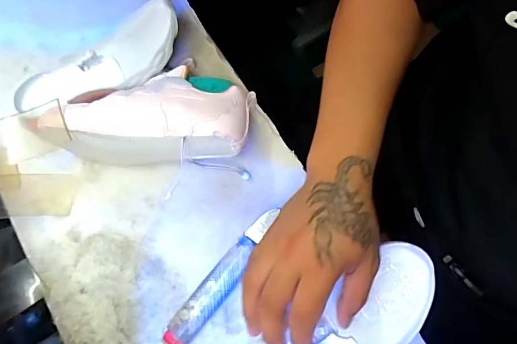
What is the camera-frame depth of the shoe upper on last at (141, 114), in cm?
44.2
